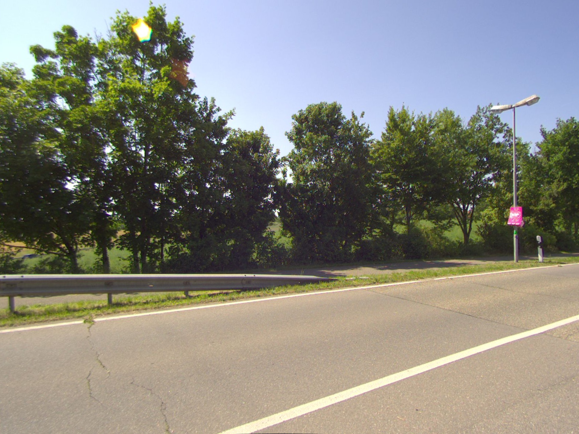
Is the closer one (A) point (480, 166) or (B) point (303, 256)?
(B) point (303, 256)

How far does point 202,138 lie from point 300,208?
16.9ft

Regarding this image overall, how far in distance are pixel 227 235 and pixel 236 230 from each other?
481 millimetres

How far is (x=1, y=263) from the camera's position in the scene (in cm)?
960

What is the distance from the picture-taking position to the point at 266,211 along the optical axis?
15556mm

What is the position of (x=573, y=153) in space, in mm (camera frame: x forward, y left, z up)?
(27636, -21578, 4604)

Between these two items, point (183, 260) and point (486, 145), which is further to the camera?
point (486, 145)

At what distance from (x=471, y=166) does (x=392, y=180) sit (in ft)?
16.1

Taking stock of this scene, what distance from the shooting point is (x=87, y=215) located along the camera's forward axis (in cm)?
1098

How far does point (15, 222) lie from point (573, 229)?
133 ft

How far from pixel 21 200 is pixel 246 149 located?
848 centimetres

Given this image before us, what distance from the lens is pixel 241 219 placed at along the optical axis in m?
15.2

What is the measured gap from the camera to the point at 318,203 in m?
16.2

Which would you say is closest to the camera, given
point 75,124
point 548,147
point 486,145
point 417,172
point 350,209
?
point 75,124

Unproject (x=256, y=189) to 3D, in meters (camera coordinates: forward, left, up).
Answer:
(14.98, 1.41, 1.10)

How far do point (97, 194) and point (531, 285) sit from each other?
1295 cm

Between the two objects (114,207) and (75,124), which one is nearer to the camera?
(75,124)

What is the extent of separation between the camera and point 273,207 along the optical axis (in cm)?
1576

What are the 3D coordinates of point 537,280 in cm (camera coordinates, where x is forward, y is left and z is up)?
(939, -642, -157)

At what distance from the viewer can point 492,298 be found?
23.3ft

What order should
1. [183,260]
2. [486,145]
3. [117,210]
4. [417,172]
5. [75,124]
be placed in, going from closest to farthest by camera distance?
[75,124] → [183,260] → [117,210] → [417,172] → [486,145]

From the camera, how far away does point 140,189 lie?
12.1 metres

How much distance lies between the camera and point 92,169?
38.0 feet
